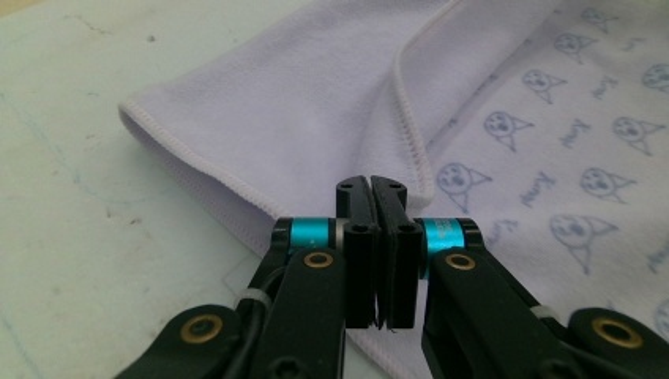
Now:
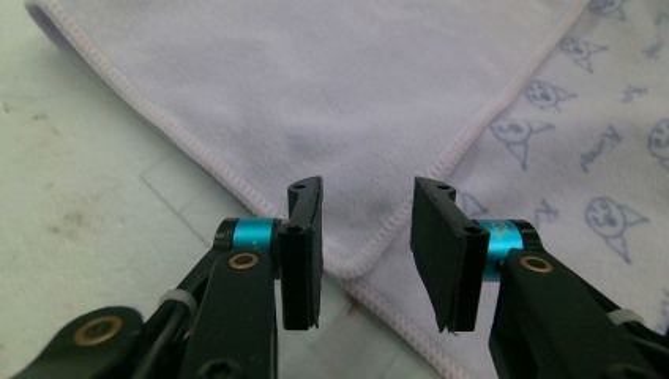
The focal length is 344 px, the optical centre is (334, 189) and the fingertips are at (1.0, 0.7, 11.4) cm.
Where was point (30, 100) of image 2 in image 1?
[127, 204]
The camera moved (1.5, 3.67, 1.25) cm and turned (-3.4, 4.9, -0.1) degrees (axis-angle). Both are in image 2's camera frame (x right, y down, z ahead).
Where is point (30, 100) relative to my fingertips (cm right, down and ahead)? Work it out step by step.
Match in image 1: (127, 204)
Lens distortion: small
Corrected for the turn = (127, 204) rotated by (3.4, -4.9, 0.1) degrees = (85, 183)
Parallax in y = 183 − 100 = 83 px
Pixels from centre = 183 − 189 = -6 px
Depth = (focal length × move down − pixels from centre × move ahead) / parallax = (344 × 3.67 − (-6) × 1.25) / 83 = (1262.48 − (-7.5)) / 83 = 1269.98 / 83 = 15.3 cm
Right of the camera ≈ -13.7 cm
Down from the camera ≈ -4.0 cm
Offset = (right, down, depth) − fingertips = (-13.7, -4.0, 15.3) − (1.0, 0.7, 11.4) = (-14.7, -4.7, 3.9) cm
Would closing now pinch that exact spot? no
